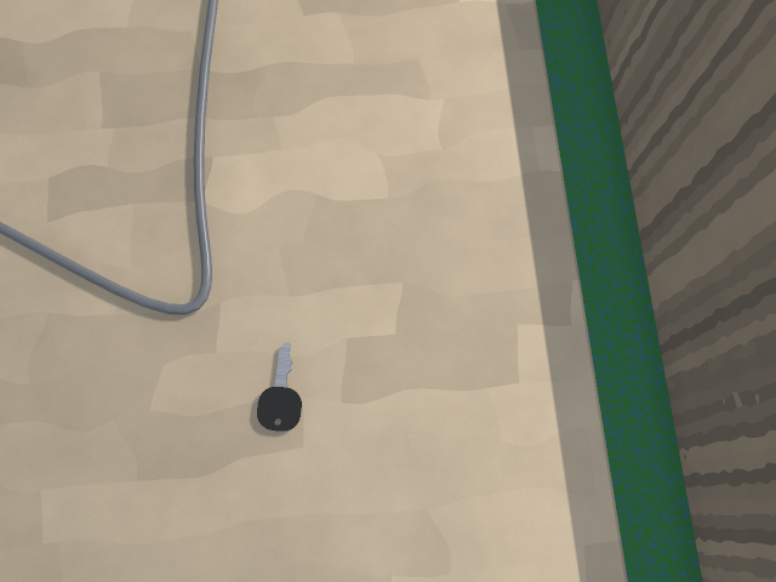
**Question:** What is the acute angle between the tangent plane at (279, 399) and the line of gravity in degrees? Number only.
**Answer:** 90

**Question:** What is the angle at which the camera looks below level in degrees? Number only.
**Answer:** 75

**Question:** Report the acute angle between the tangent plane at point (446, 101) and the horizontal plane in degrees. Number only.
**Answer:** 0

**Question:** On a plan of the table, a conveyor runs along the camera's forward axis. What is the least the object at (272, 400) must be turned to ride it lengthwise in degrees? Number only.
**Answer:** 2

